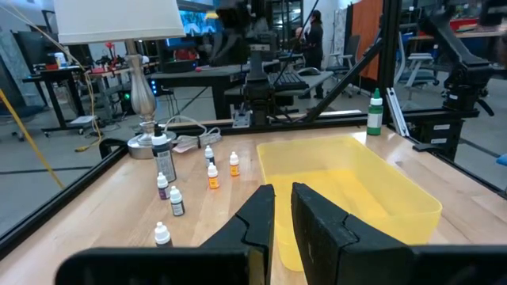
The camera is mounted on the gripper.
Prompt: what correction lines the end effector up with the white bottle seen at (x=162, y=236)? horizontal and vertical
In metres, please. Use signs: + is right and up.
Response: (-0.129, -0.164)

Prompt: Along the line the hand is pointing, how far ahead of the fingertips does the white bottle seen at (x=162, y=236) lie (metres)?
Response: 0.168

